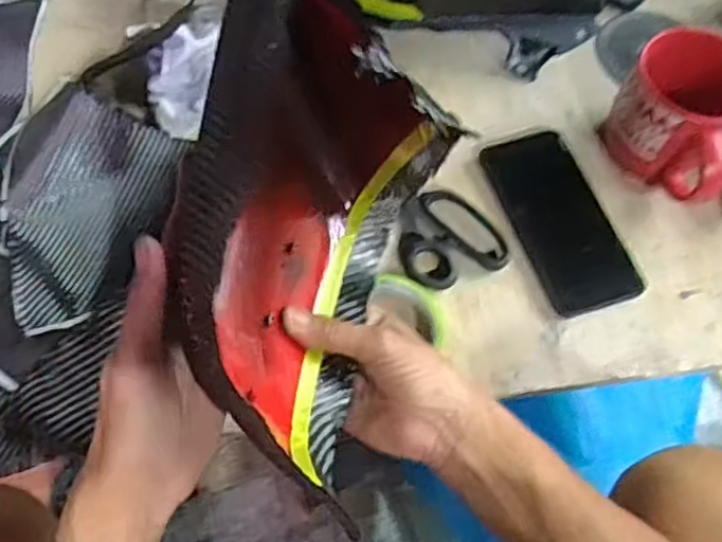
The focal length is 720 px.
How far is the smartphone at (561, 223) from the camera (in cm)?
60.7
